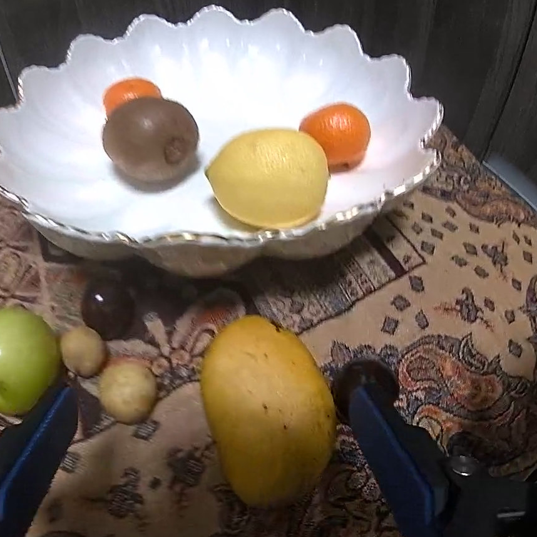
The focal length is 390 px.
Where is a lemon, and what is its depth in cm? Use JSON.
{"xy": [268, 178], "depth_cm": 17.5}
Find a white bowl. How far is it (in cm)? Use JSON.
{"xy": [241, 76], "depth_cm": 29.8}
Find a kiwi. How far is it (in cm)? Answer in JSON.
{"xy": [150, 135], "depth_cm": 20.4}
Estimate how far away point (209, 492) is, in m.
0.140
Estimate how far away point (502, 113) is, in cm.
30.6
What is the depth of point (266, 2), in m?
0.487
